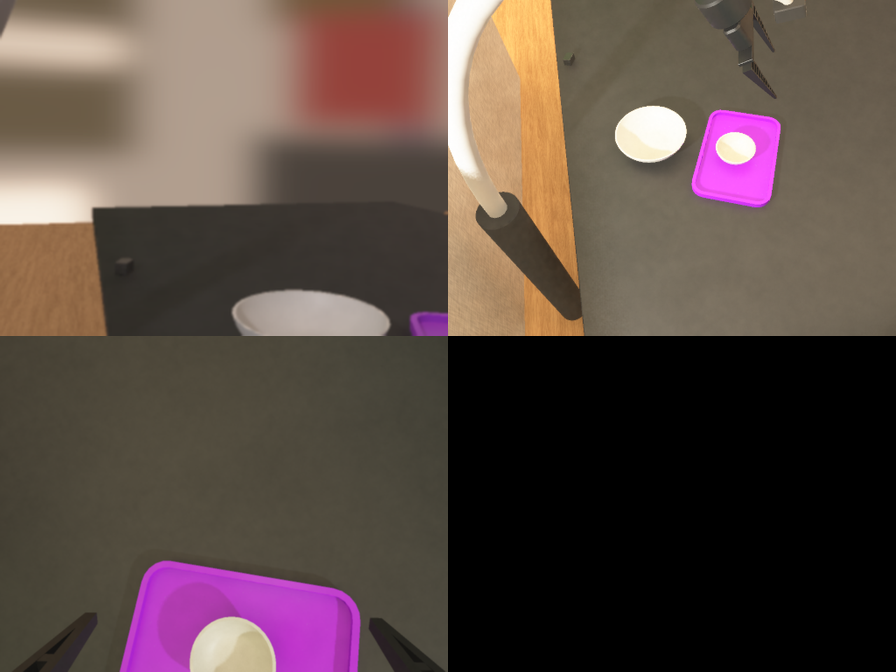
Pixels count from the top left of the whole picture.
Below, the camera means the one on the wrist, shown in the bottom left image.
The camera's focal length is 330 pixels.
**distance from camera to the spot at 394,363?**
roughly 43.9 cm

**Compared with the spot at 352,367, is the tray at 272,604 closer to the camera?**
yes

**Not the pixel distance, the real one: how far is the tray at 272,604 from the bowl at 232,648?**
roughly 6.4 cm

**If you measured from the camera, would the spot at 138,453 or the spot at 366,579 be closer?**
the spot at 366,579

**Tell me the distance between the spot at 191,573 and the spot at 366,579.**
roughly 19.5 cm

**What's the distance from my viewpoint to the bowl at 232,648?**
roughly 35.7 cm

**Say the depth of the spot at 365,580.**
roughly 36.4 cm

